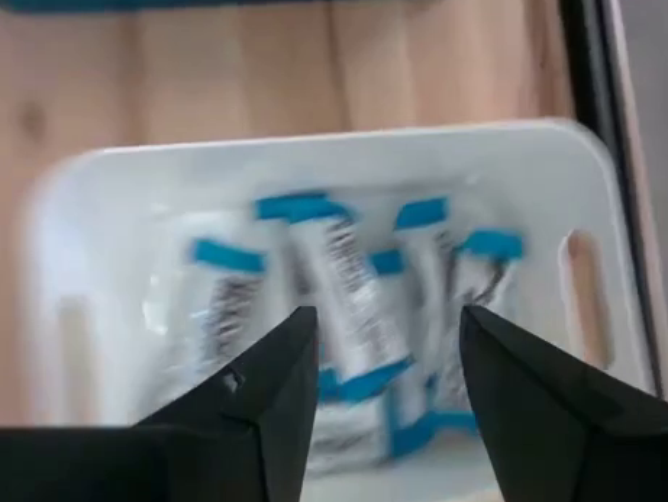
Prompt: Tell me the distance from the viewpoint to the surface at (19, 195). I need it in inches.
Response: The depth is 8.2 inches.

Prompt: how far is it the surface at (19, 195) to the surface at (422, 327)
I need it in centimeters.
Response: The distance is about 18.3 centimeters.

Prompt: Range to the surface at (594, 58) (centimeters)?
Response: I'd say 24.9 centimeters.

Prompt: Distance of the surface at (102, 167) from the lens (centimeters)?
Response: 14.0 centimeters from the camera.

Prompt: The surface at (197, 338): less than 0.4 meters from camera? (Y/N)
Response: Y

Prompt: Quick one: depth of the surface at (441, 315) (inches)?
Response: 8.0 inches.

